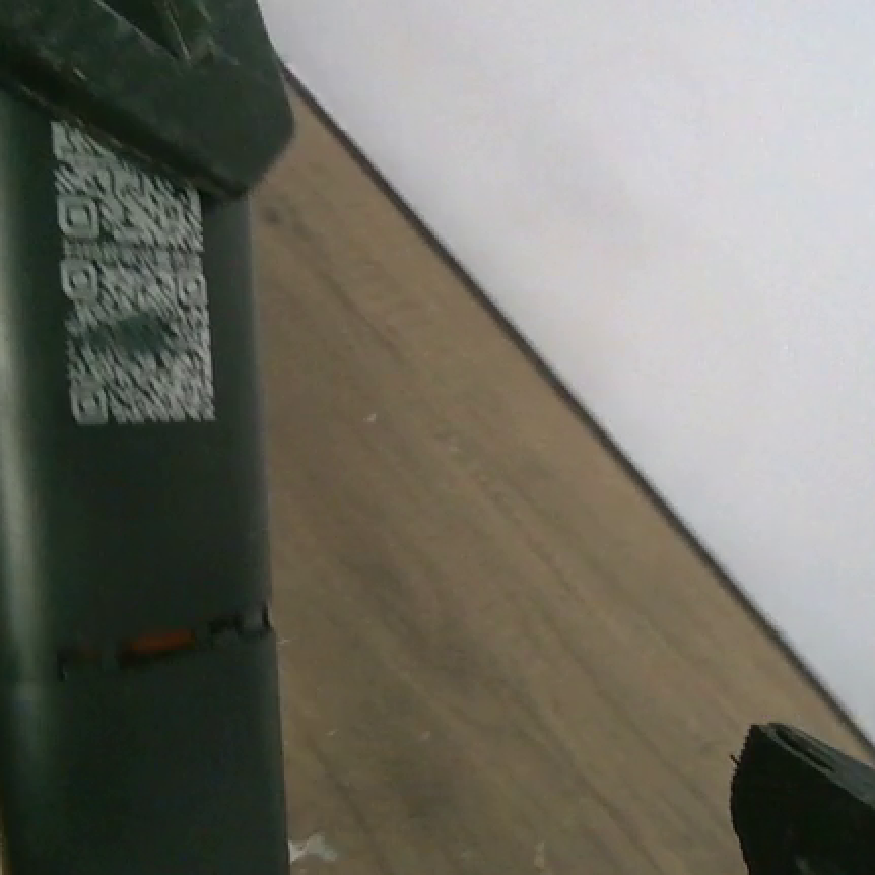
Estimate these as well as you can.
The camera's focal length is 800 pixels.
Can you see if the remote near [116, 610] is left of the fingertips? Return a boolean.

True

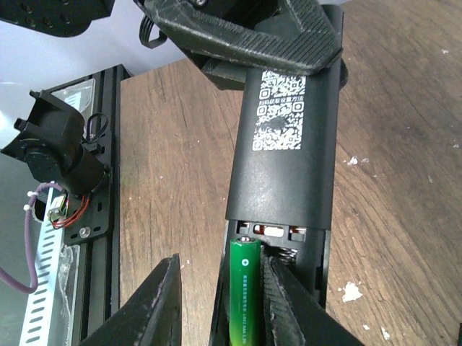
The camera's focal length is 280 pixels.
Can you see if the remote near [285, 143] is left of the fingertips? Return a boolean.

False

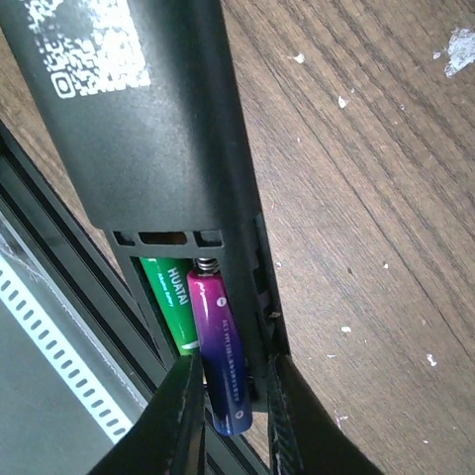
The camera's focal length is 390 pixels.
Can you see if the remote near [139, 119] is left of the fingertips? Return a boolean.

True

